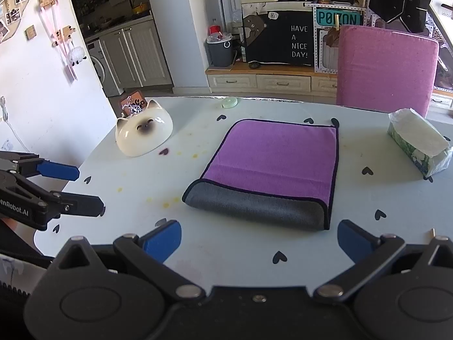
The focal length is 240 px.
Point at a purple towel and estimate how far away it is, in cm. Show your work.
Position in the image: (273, 172)
Edges: (210, 162), (334, 179)
Apparent size = √((334 - 210)² + (179 - 162)²) = 125 px
Real size ≈ 29.5 cm
Depth = focal length · real size / apparent size = 240 · 29.5 / 125 = 56.6 cm
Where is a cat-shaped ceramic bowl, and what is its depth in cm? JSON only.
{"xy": [141, 132], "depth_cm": 59.4}
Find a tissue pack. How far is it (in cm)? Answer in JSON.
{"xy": [430, 151], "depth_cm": 43.8}
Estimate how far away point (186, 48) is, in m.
2.033
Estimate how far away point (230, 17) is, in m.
2.155
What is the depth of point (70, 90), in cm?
91.4
